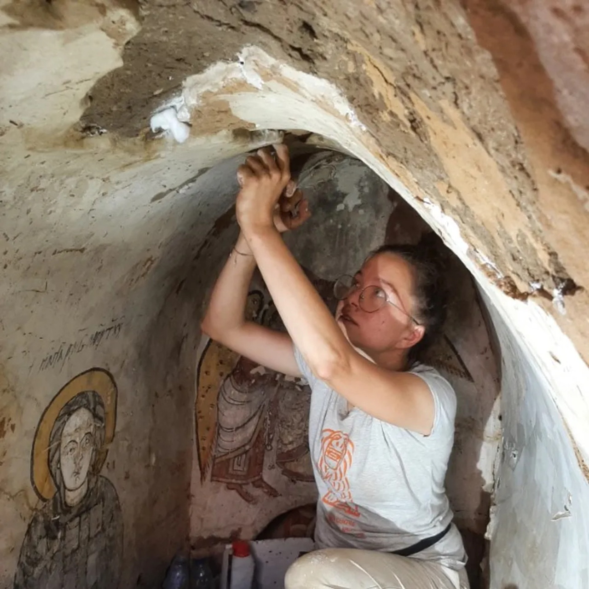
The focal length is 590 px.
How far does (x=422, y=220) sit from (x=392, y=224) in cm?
11

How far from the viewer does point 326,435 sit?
56.8 inches

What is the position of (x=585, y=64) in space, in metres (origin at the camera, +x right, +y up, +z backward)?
(0.19, 0.15, -0.38)

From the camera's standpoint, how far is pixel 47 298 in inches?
46.1

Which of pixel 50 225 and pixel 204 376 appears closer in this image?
pixel 50 225

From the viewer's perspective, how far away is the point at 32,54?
0.71 metres

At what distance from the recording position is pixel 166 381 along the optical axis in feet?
5.98

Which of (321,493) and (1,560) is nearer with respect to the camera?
(1,560)

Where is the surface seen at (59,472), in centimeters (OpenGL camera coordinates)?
(-54, -41, -135)

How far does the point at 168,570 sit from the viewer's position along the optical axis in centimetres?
193

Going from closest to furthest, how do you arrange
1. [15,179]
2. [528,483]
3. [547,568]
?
1. [15,179]
2. [547,568]
3. [528,483]

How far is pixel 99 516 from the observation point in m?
1.54

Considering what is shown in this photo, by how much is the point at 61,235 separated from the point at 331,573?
2.80 ft

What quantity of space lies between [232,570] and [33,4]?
5.93 feet

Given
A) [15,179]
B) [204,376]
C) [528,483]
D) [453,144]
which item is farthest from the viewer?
[204,376]

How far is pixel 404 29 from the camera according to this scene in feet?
1.60

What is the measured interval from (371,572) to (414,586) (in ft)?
0.37

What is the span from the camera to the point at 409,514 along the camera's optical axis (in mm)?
1387

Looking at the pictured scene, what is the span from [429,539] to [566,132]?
1.23 metres

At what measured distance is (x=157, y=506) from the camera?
1846 millimetres

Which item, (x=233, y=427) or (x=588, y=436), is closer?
(x=588, y=436)

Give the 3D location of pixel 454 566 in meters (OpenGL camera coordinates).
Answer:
(0.38, -0.64, -1.39)

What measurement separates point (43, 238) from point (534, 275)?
85 cm
